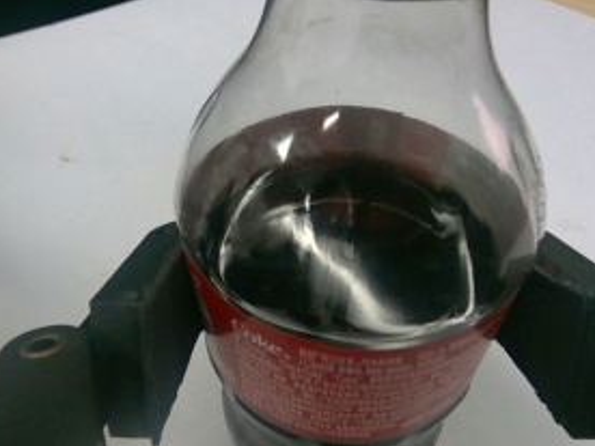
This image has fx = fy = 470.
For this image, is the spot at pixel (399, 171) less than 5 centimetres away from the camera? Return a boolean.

False

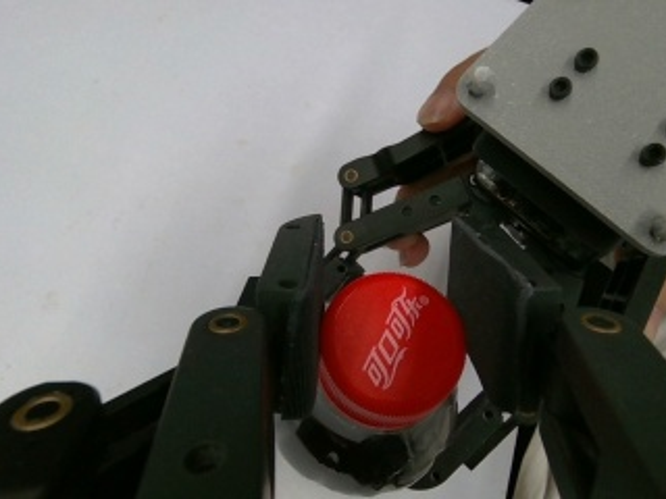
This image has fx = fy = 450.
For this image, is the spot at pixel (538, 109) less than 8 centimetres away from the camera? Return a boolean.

False

